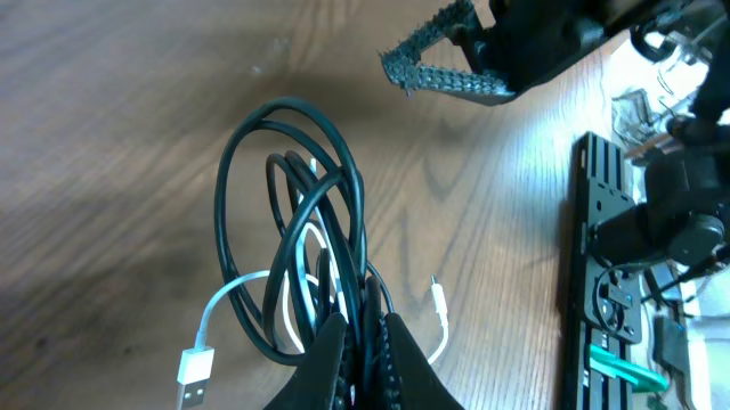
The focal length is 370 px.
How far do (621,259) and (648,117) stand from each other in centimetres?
292.3

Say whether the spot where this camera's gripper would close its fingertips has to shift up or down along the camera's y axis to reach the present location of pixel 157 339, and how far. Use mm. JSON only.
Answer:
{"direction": "down", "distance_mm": 67}

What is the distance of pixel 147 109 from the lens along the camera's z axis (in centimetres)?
36.9

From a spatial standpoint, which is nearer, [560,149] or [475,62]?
[475,62]

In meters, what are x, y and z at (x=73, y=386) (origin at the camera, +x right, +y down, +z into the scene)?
(-0.200, 0.123, 0.248)

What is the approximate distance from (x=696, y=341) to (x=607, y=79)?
1.557m

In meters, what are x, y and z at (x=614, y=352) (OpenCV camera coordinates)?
(0.244, 0.146, 0.364)

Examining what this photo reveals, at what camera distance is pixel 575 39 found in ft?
0.583

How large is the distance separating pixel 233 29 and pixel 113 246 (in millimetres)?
303

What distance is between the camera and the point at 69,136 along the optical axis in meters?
0.332

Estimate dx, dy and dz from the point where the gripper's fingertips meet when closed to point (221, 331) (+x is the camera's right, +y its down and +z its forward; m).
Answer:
(-0.115, 0.066, 0.196)

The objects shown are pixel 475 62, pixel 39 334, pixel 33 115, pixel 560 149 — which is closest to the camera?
pixel 475 62

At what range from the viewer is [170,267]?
303mm

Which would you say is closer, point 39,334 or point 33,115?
point 39,334

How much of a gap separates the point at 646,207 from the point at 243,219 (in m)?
0.390

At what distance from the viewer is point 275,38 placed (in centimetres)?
47.2

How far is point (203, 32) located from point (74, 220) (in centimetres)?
26.6

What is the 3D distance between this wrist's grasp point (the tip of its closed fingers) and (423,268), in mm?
283

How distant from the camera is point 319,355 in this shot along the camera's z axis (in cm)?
7.0

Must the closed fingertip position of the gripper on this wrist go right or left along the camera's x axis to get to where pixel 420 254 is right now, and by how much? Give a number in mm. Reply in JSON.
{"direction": "right", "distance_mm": 54}

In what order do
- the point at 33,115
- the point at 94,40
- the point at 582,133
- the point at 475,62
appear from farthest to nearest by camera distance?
the point at 582,133, the point at 94,40, the point at 33,115, the point at 475,62

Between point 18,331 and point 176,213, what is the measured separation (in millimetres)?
130

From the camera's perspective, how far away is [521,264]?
0.409 meters

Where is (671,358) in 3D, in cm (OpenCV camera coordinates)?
(125.6, 63.3, 151.8)

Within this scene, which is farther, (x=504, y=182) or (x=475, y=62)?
(x=504, y=182)

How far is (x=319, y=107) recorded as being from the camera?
43.7cm

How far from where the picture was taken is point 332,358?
2.76 inches
